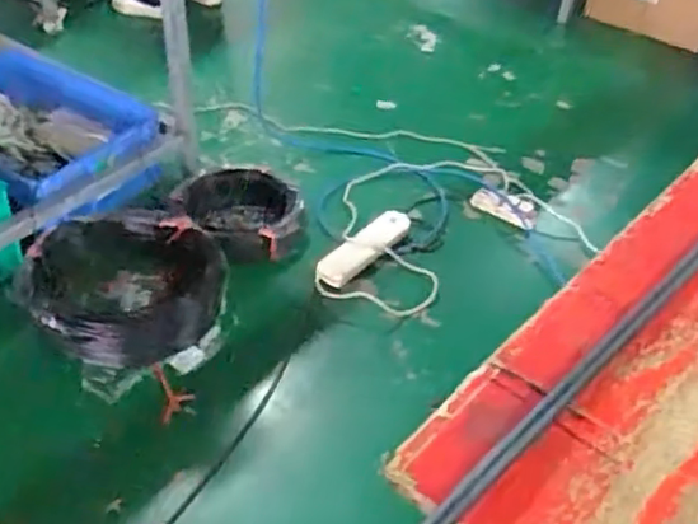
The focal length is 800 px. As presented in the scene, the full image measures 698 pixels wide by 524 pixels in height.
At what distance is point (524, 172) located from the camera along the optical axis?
218.4 centimetres

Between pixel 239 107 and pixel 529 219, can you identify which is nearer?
pixel 529 219

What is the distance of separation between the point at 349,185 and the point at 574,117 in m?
0.76

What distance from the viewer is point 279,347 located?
1.72m

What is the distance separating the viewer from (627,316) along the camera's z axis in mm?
731

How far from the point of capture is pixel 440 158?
2265 millimetres

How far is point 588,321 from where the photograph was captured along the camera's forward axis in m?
0.73

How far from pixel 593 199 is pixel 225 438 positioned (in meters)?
1.12

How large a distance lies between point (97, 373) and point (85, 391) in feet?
0.14

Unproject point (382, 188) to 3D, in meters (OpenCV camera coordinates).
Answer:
(0.088, -0.193, 2.125)

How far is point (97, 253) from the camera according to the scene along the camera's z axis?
1.83 meters

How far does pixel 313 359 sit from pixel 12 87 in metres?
1.19

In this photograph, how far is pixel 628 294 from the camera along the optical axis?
0.75 metres

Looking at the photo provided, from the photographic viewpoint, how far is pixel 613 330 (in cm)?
71.8

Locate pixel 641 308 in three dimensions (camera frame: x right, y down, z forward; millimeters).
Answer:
(269, 43, 737)

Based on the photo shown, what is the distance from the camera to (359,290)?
1.81 m

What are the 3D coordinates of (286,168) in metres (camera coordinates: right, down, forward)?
(-0.167, -0.251, 2.162)

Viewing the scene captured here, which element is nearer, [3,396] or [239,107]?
[3,396]

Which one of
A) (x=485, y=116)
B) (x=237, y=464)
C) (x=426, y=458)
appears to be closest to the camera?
(x=426, y=458)

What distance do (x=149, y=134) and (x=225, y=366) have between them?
72.5cm

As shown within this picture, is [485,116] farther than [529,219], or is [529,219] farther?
[485,116]

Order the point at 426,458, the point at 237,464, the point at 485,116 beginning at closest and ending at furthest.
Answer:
the point at 426,458 < the point at 237,464 < the point at 485,116

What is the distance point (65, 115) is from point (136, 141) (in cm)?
25.2
